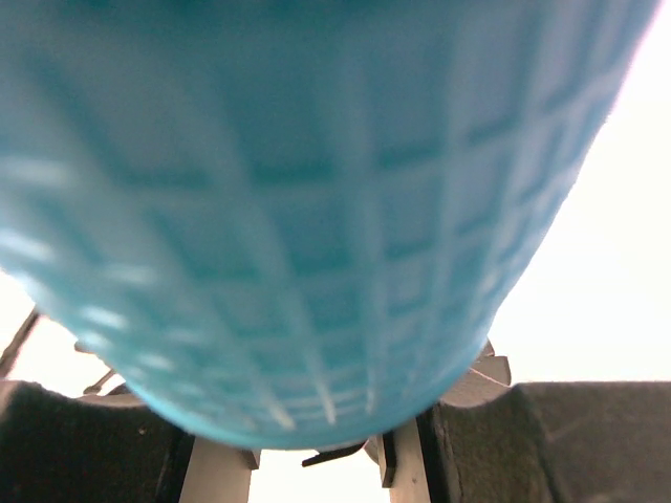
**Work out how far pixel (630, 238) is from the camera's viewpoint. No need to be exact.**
I'd say 18 in.

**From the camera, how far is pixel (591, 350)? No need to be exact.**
About 17 in from the camera.

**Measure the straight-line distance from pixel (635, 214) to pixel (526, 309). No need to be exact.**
Estimated: 7 in.

